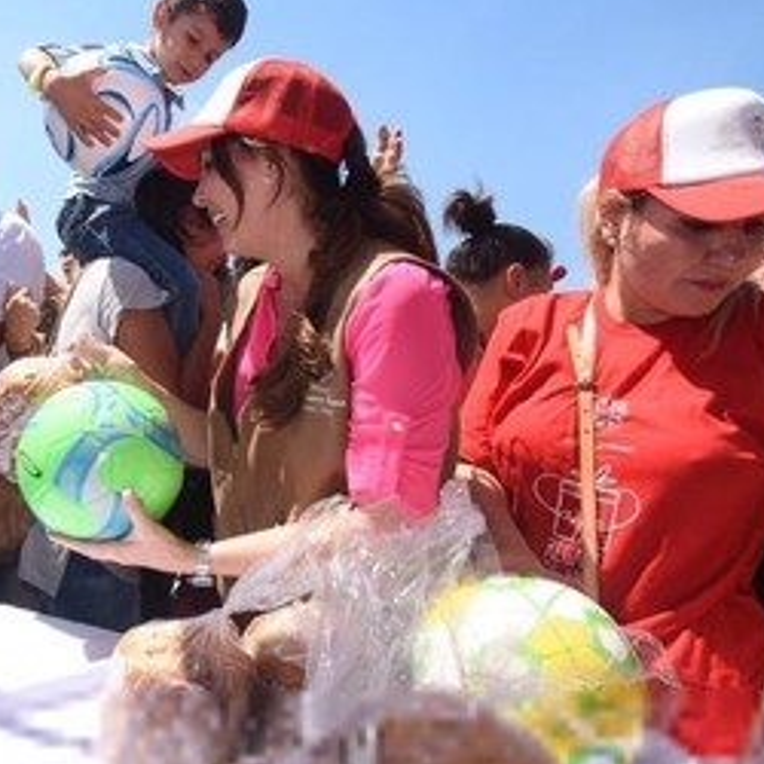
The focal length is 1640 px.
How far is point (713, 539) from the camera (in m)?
1.676
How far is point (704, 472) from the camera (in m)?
1.661
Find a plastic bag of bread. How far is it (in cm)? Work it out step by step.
Location: (359, 600)
Endpoints: (252, 750), (462, 487)
Size in the image = sqrt((462 - 252)**2 + (750 - 487)**2) = 337 px
True size ~ 30.4 cm
Depth = focal length * true size / size in the image = 1640 * 30.4 / 337 = 147.9 cm
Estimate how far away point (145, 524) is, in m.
1.774
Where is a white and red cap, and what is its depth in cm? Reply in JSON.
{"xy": [710, 160], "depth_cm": 166.3}
